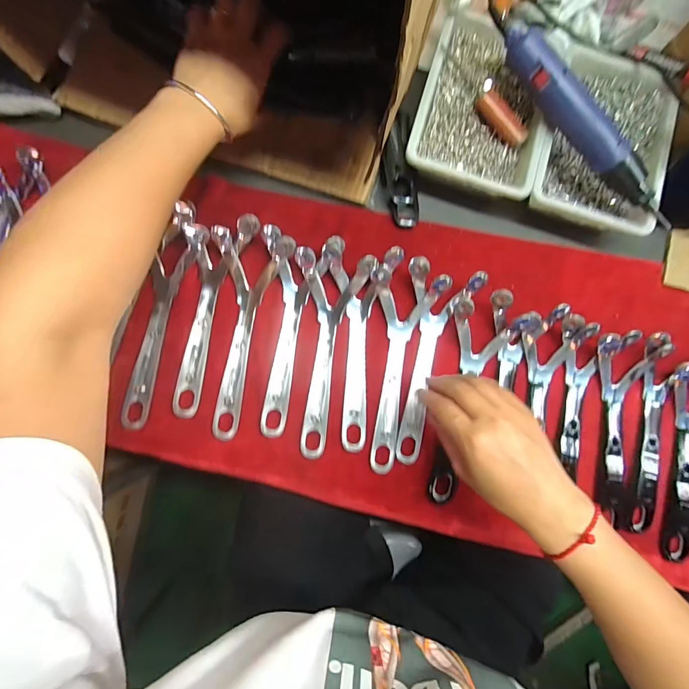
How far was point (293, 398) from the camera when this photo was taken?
0.409 meters

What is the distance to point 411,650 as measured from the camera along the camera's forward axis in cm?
26.0

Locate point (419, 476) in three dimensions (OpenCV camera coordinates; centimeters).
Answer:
(8.2, 14.5, 40.8)

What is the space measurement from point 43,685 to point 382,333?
349mm

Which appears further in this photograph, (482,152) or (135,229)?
(482,152)

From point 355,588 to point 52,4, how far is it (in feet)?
2.493

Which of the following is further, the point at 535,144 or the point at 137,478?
the point at 137,478

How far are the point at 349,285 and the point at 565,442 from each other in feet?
0.995

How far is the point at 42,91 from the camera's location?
1.324 feet

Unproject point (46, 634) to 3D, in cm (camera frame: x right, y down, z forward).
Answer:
(-11.5, 11.2, 14.9)

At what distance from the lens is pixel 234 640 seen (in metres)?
0.226

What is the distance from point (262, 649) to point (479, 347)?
0.332 metres

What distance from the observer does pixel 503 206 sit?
47.0 cm

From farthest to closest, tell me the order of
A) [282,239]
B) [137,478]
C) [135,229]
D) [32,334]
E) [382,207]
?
[137,478] > [382,207] > [282,239] > [135,229] > [32,334]

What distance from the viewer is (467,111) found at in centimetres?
41.8

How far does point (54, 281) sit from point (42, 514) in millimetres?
121

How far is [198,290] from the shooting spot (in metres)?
0.412

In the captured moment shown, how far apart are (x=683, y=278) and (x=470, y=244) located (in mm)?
273

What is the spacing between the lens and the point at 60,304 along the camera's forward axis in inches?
8.18

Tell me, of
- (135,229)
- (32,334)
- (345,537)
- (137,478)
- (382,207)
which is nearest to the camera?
(32,334)

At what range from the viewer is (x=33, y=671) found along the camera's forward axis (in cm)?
14.1

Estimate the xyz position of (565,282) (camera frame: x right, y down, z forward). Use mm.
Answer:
(267, -76, 436)

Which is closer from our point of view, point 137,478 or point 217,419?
point 217,419
